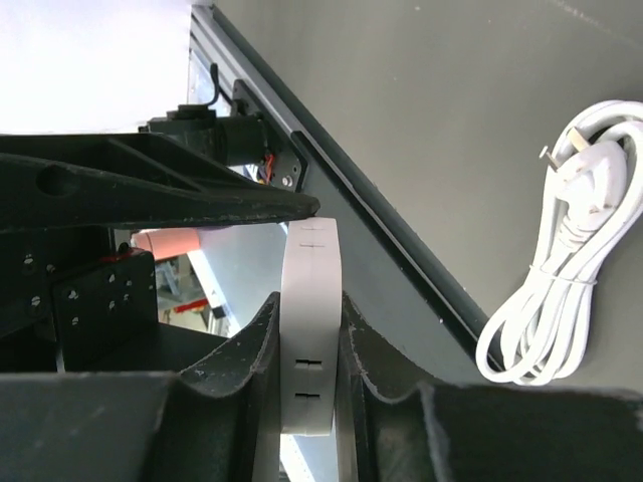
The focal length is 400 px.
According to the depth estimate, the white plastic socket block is 11 centimeters from the camera.
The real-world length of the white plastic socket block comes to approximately 7 centimeters.
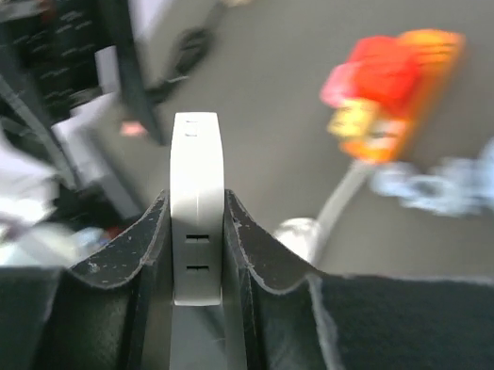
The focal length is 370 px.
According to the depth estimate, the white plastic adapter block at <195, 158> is 12 centimeters from the camera.
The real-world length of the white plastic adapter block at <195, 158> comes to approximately 7 centimeters.
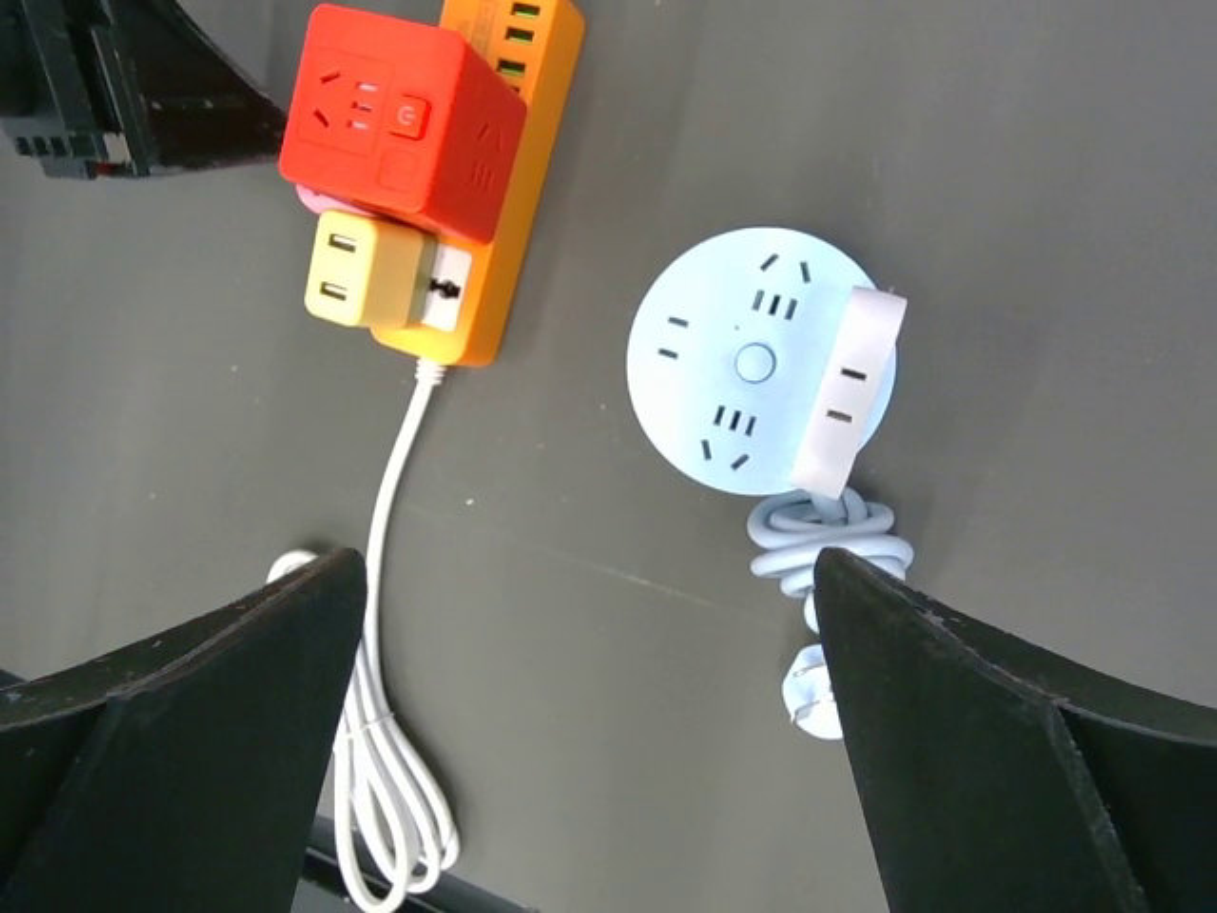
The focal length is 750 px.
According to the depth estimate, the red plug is 24 centimeters from the camera.
